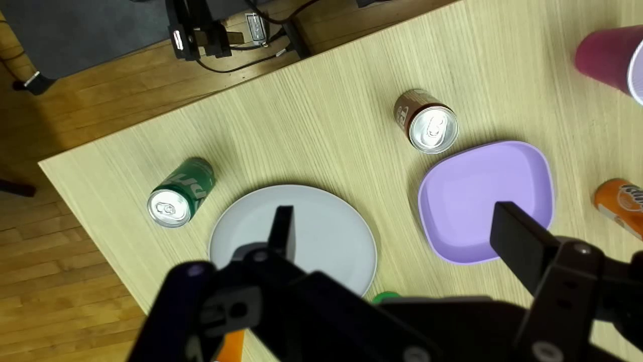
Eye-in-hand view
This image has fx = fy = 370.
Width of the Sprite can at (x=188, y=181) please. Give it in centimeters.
Roughly 5.8 cm

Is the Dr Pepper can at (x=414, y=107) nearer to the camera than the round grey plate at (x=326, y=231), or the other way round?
The Dr Pepper can

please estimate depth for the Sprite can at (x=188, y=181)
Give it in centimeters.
Roughly 47.6 cm

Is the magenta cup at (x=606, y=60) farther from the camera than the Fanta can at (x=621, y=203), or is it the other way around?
The Fanta can

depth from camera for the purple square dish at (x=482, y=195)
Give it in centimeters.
Roughly 54.6 cm

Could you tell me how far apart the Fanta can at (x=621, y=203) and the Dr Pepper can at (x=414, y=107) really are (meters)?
Roughly 0.328 m

